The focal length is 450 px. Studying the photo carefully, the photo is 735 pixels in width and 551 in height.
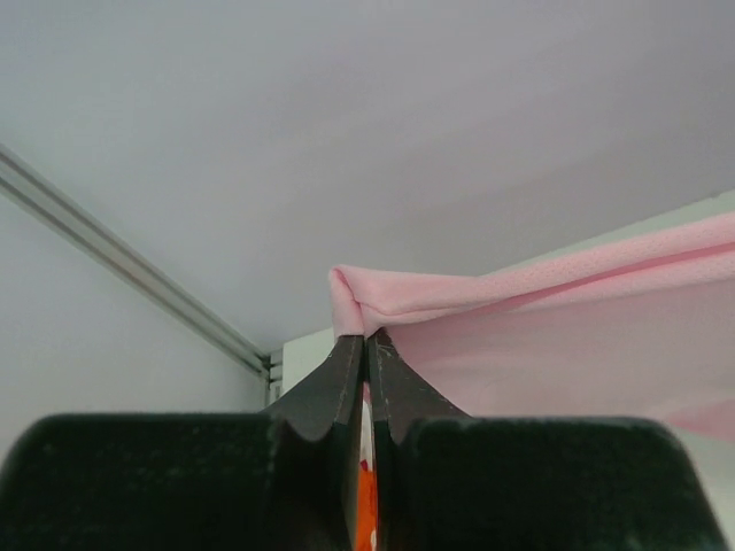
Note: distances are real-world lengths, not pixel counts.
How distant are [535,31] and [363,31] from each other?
0.544ft

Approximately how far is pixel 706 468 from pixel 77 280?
70.8cm

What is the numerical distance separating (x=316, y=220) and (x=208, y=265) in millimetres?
173

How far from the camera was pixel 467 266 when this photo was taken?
687mm

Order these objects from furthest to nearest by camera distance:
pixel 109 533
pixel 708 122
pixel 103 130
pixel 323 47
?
pixel 708 122
pixel 103 130
pixel 323 47
pixel 109 533

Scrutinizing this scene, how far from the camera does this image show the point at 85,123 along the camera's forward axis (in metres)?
0.459

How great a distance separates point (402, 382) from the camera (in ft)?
0.309

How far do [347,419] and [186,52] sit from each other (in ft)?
1.465

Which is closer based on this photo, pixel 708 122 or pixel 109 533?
pixel 109 533

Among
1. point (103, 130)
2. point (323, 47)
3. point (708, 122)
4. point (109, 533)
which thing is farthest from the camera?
point (708, 122)

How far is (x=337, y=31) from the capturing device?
41.2 cm

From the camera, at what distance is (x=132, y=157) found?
492mm

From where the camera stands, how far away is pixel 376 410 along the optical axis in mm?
81

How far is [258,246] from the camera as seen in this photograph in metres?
0.612

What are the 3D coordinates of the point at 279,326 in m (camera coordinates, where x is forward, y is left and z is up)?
(0.758, 0.151, -0.074)

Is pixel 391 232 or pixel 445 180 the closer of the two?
pixel 445 180

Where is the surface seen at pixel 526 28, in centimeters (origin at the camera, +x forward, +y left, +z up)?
(42.4, -14.9, 24.2)

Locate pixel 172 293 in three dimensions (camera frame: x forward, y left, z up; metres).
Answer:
(0.640, 0.281, -0.015)

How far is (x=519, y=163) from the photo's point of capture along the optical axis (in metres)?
0.546

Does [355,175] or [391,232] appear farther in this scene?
[391,232]

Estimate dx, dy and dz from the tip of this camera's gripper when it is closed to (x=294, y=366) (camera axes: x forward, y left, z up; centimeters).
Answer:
(60.9, 12.4, -12.4)

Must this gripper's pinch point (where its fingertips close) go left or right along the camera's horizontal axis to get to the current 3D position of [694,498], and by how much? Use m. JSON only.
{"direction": "right", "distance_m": 0.024}

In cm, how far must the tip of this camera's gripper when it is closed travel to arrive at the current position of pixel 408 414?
7.3

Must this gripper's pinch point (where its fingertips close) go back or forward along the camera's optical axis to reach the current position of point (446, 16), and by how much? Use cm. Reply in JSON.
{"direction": "forward", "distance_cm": 26.1}

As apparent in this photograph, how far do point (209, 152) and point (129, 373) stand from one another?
286 mm

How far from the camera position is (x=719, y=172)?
0.586 metres

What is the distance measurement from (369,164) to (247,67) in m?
0.167
